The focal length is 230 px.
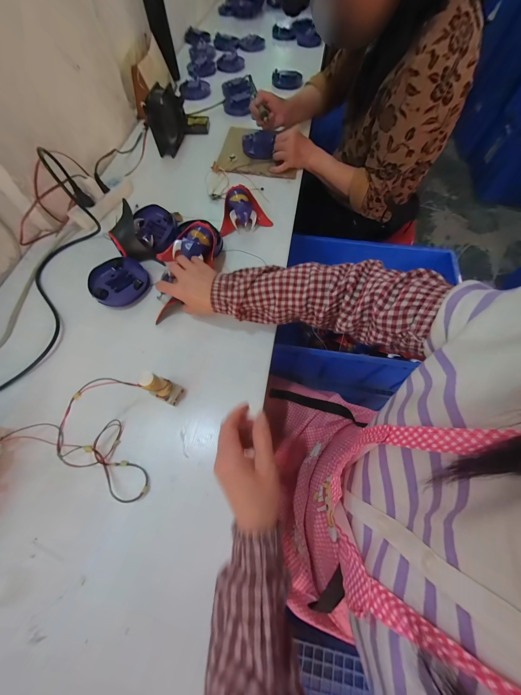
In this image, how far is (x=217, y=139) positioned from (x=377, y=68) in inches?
18.10

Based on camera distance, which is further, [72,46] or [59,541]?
[72,46]

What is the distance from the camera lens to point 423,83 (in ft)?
1.464

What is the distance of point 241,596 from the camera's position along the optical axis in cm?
19.9

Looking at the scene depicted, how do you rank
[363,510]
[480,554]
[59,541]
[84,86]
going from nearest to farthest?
[480,554], [363,510], [59,541], [84,86]

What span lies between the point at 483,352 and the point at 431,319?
6.2 centimetres

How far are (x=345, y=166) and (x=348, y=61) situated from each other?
26.7 centimetres

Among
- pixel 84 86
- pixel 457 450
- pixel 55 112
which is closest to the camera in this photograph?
pixel 457 450

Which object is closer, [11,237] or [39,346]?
[39,346]

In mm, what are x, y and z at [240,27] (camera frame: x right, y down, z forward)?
(-87, -1373, 1008)

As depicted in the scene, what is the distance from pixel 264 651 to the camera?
7.11 inches

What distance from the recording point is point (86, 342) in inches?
17.74

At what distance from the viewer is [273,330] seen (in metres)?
0.456

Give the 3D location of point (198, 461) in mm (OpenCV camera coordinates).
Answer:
(-99, 183, 378)

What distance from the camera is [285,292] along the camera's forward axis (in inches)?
13.89

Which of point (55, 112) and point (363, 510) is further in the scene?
point (55, 112)

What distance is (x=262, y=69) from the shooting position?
37.89 inches

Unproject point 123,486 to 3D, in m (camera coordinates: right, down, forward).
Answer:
(-0.201, 0.204, 0.346)

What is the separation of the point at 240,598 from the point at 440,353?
284 millimetres

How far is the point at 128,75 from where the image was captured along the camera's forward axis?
2.267ft

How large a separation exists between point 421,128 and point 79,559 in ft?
3.215

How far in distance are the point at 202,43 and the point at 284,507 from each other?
157.7 centimetres

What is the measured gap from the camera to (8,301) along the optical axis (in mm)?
473
